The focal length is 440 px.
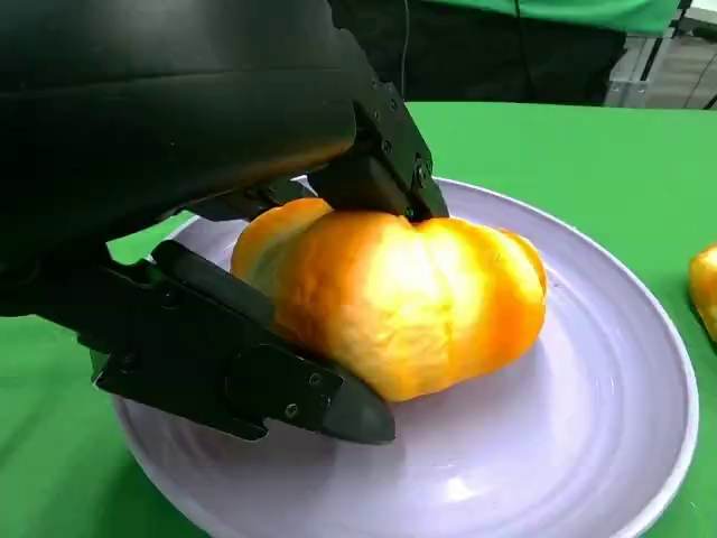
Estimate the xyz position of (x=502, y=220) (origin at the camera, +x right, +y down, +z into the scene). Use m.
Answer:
(0.069, -0.025, 0.221)

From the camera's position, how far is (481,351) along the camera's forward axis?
4.75 inches

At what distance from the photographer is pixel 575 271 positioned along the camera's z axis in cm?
19.3

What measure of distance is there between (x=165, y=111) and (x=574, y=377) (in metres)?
0.16

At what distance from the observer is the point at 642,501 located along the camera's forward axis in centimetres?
10.8

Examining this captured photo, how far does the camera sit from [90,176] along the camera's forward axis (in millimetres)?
55

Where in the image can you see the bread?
(415, 304)

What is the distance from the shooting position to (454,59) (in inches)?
29.36

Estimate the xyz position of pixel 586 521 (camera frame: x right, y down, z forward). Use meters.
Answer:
(0.058, 0.065, 0.113)

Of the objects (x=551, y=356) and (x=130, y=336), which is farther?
(x=551, y=356)

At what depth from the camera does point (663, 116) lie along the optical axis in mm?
436

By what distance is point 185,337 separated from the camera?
0.269 feet

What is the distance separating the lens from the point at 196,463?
123 mm

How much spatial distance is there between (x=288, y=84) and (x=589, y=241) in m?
0.16

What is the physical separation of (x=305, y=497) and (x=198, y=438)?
0.04m

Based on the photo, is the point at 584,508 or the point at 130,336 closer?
the point at 130,336

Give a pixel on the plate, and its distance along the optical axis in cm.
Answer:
(583, 450), 13.6 cm

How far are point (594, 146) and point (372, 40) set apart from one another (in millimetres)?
495

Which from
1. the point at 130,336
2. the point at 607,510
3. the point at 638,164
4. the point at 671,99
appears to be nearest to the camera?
the point at 130,336
